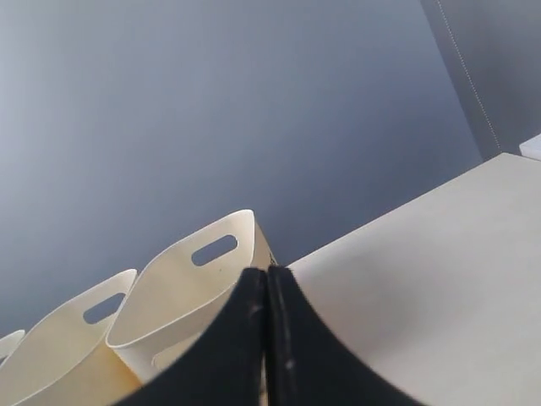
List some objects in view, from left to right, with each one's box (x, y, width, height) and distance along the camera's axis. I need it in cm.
- cream plastic bin: [0, 270, 140, 136]; 60.9 cm
- cream plastic bin: [107, 210, 168, 172]; 59.2 cm
- white box: [520, 134, 21, 27]; 61.4 cm

